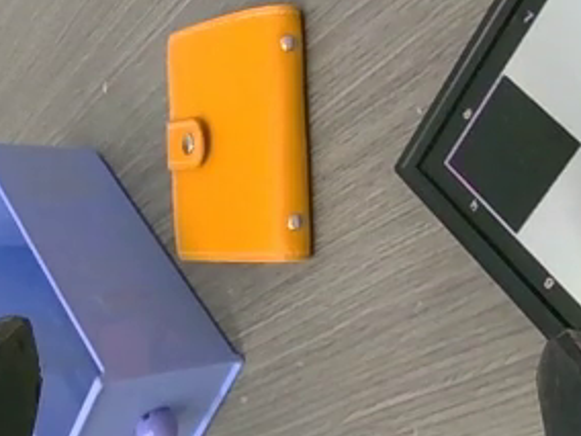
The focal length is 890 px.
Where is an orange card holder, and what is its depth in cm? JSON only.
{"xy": [238, 56], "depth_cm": 37.2}
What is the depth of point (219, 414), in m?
0.426
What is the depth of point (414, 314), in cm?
33.1
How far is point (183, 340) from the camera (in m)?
0.403
